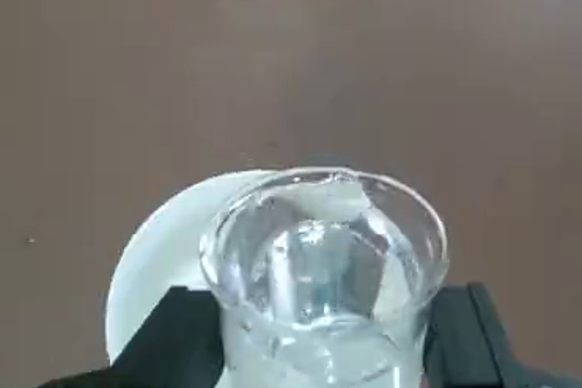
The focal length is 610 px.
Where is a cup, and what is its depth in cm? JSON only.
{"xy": [324, 261], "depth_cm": 14.4}
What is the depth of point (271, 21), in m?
0.392
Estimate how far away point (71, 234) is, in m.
0.270
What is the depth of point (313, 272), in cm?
14.3
